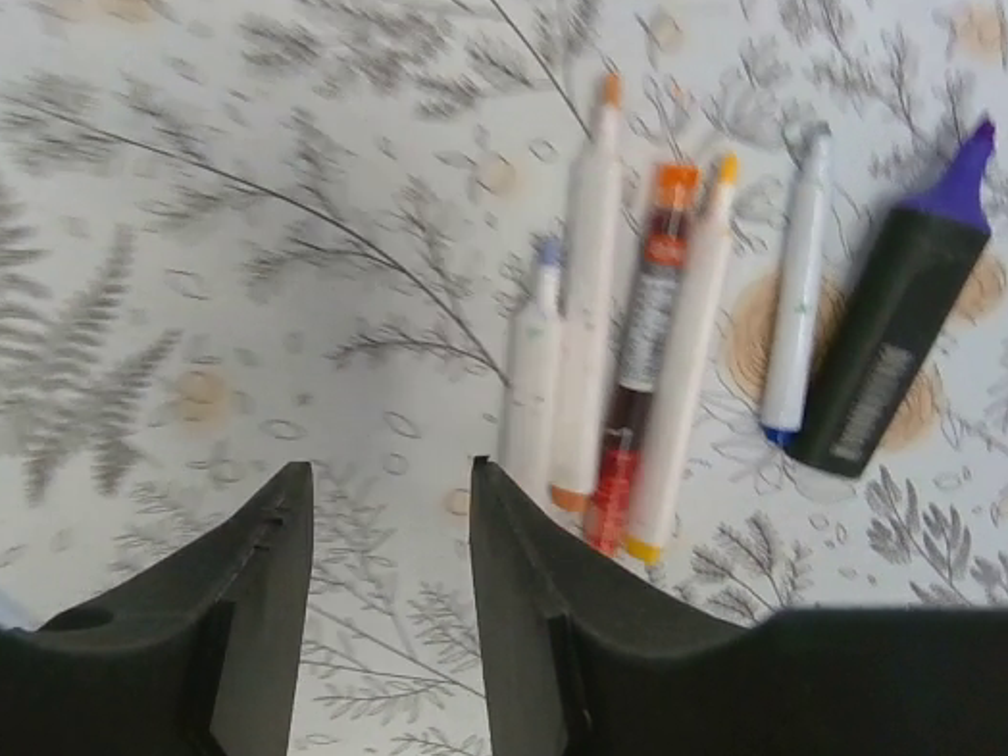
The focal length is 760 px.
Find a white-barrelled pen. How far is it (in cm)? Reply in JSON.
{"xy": [687, 354], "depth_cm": 20.2}
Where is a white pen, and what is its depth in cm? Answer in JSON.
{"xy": [789, 364], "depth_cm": 20.5}
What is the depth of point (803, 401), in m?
0.207
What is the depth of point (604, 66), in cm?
18.7
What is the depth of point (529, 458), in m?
0.211
